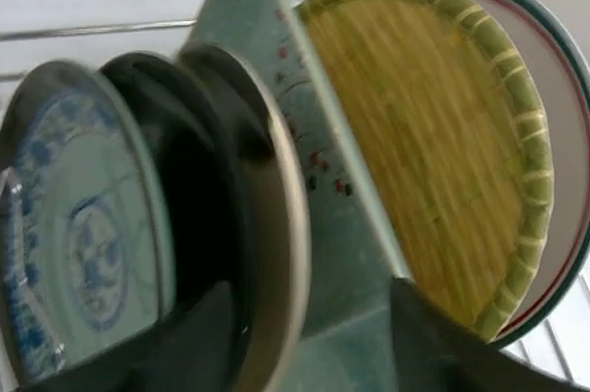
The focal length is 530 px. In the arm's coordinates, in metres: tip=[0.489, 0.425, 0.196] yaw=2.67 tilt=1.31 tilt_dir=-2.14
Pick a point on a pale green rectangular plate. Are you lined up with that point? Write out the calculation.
Pale green rectangular plate: at (346, 341)
Spot straight below the gripper: (295, 306)
Gap right in the picture ≈ 0.023 m
Gap up in the picture ≈ -0.006 m
Picture right, in the arm's axes = (cos(yaw), sin(yaw)) = (cos(2.67), sin(2.67)) = (-0.891, 0.454)
Picture up, in the arm's axes = (-sin(yaw), cos(yaw)) = (-0.454, -0.891)
Move = gap right × picture right + gap up × picture up = 0.023 × (-0.891, 0.454) + (-0.006) × (-0.454, -0.891) = (-0.018, 0.016) m
Target = tip + move = (0.489, 0.425) + (-0.018, 0.016) = (0.471, 0.441) m
Distance to move = √((-0.018)² + 0.016²) = 0.024 m
Lined up (within 0.02 m)? 0.024 ≥ 0.02, so no
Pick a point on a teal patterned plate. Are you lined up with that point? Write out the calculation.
Teal patterned plate: at (69, 228)
Spot straight below the gripper: (295, 306)
Gap right in the picture ≈ -0.078 m
Gap up in the picture ≈ 0.045 m
Picture right, in the arm's axes = (cos(yaw), sin(yaw)) = (cos(2.67), sin(2.67)) = (-0.891, 0.454)
Picture up, in the arm's axes = (-sin(yaw), cos(yaw)) = (-0.454, -0.891)
Move = gap right × picture right + gap up × picture up = -0.078 × (-0.891, 0.454) + 0.045 × (-0.454, -0.891) = (0.049, -0.076) m
Target = tip + move = (0.489, 0.425) + (0.049, -0.076) = (0.538, 0.349) m
Distance to move = √(0.049² + (-0.076)²) = 0.090 m
Lined up (within 0.02 m)? 0.090 ≥ 0.02, so no
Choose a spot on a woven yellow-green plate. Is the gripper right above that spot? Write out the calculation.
Woven yellow-green plate: at (432, 135)
Spot straight below the gripper: (295, 306)
Gap right in the picture ≈ 0.054 m
Gap up in the picture ≈ 0.071 m
Picture right, in the arm's axes = (cos(yaw), sin(yaw)) = (cos(2.67), sin(2.67)) = (-0.891, 0.454)
Picture up, in the arm's axes = (-sin(yaw), cos(yaw)) = (-0.454, -0.891)
Move = gap right × picture right + gap up × picture up = 0.054 × (-0.891, 0.454) + 0.071 × (-0.454, -0.891) = (-0.080, -0.039) m
Target = tip + move = (0.489, 0.425) + (-0.080, -0.039) = (0.409, 0.386) m
Distance to move = √((-0.080)² + (-0.039)²) = 0.089 m
Lined up (within 0.02 m)? 0.089 ≥ 0.02, so no
